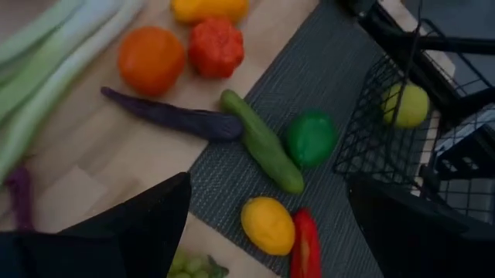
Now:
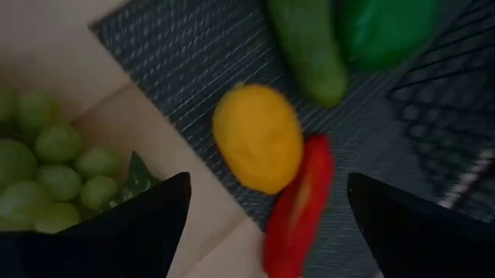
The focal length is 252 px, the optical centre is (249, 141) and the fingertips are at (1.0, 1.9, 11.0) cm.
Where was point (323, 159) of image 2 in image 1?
[308, 223]
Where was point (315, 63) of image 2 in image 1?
[283, 175]
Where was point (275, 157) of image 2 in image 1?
[281, 232]
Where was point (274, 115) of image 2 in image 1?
[272, 211]
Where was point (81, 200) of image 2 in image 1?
out of view
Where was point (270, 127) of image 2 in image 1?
[273, 217]
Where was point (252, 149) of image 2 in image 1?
[268, 231]
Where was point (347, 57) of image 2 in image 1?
[298, 165]
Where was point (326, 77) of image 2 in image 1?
[290, 181]
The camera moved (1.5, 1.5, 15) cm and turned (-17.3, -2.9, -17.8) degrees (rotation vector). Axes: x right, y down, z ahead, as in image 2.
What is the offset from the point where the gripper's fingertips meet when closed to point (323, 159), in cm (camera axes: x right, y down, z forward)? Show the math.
In image 1: (308, 223)
Lens distortion: small
With the camera's turn undone = (308, 223) rotated by (17.3, 2.9, 17.8) degrees = (302, 161)
Parallax in x = 302 - 323 = -21 px
Pixels from centre = 302 - 249 = 53 px
Depth = (focal length * move right - pixels from centre * move ahead) / parallax = (252 * 1.5 - 53 * 15) / (-21) = (378 - 795) / (-21) = -417 / (-21) = 19.9 cm
Right of the camera = (x - centre x) * depth / focal length = (323 - 249) * 19.9 / 252 = 5.8 cm
Down from the camera = (y - centre y) * depth / focal length = (159 - 141) * 19.9 / 252 = 1.4 cm
From the fingertips = (right, down, depth) - fingertips = (5.8, 1.4, 19.9) - (1.0, 1.9, 11.0) = (4.8, -0.5, 8.9) cm
If I closed now, would that point be between the fingertips? no
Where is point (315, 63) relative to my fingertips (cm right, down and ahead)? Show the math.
In image 1: (283, 175)
Lens distortion: small
With the camera's turn undone = (283, 175) rotated by (17.3, 2.9, 17.8) degrees = (296, 110)
Parallax in y = 110 - 63 = 47 px
Pixels from centre = 110 - 141 = -31 px
Depth = (focal length * move down - pixels from centre * move ahead) / parallax = (252 * 1.5 - (-31) * 15) / 47 = (378 - (-465)) / 47 = 843 / 47 = 17.9 cm
Right of the camera = (x - centre x) * depth / focal length = (315 - 249) * 17.9 / 252 = 4.7 cm
Down from the camera = (y - centre y) * depth / focal length = (63 - 141) * 17.9 / 252 = -5.5 cm
From the fingertips = (right, down, depth) - fingertips = (4.7, -5.5, 17.9) - (1.0, 1.9, 11.0) = (3.7, -7.4, 6.9) cm
If I closed now, would that point be between the fingertips? no
